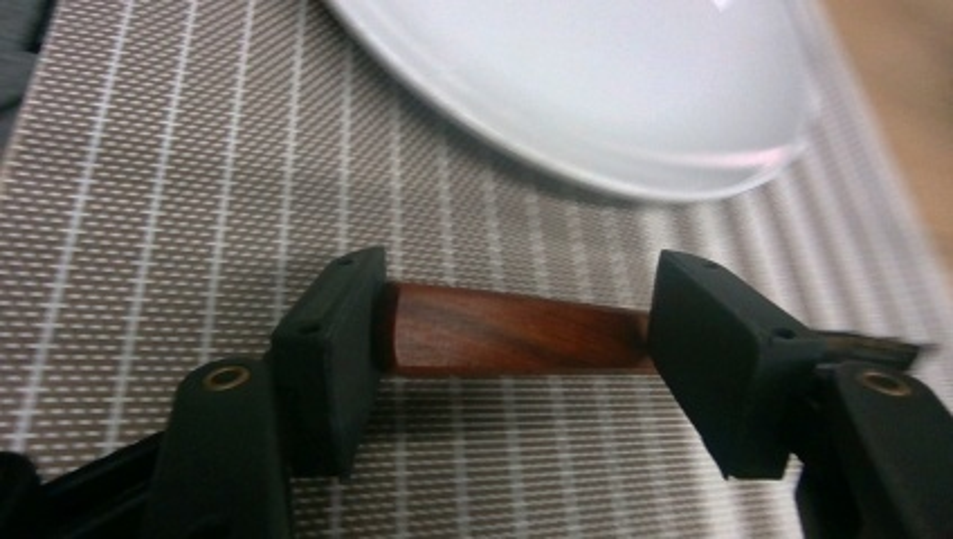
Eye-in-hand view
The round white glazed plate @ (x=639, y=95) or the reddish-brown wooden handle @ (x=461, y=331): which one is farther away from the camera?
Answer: The round white glazed plate, by depth.
